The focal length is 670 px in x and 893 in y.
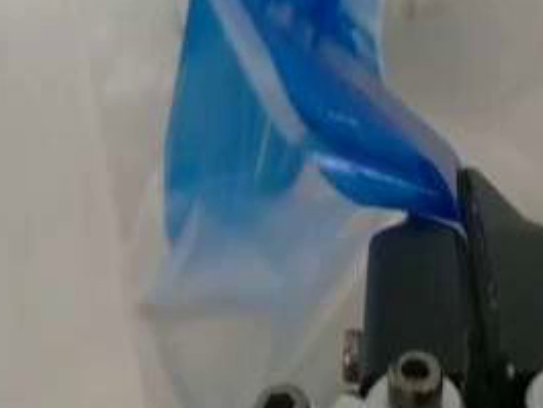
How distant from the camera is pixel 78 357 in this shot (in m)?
0.540

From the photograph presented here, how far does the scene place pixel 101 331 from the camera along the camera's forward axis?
0.533 meters

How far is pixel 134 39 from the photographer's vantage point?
39.1 cm

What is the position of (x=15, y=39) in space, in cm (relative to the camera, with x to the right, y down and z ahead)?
(-14.3, -7.0, 41.5)

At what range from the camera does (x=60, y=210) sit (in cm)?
47.5

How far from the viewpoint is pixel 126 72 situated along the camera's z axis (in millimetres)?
397

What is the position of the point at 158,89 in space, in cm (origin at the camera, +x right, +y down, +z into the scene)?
(-6.2, -4.9, 40.0)

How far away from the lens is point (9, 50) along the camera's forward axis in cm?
41.7

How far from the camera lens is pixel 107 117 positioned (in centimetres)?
40.6

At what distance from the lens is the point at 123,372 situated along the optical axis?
1.837ft

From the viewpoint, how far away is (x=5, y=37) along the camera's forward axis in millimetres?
413
